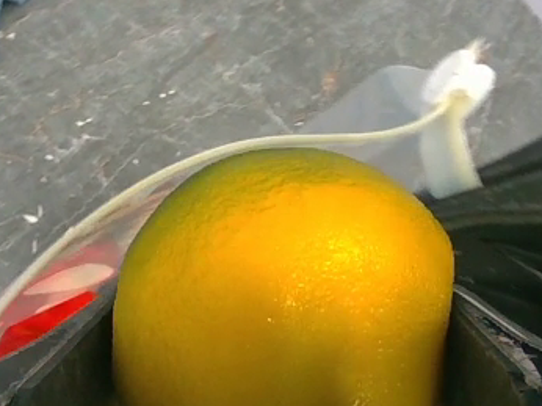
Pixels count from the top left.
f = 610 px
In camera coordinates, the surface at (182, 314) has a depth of 4.1 in.
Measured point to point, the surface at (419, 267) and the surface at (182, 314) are 1.7 in apart.
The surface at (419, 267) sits 4.4 in from the camera.
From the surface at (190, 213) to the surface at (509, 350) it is 2.4 in.
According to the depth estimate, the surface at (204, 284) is 4.1 in from the camera.
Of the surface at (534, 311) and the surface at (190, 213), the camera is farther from the surface at (534, 311).
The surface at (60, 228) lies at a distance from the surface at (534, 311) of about 11.6 in.
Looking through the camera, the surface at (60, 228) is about 14.7 in away.
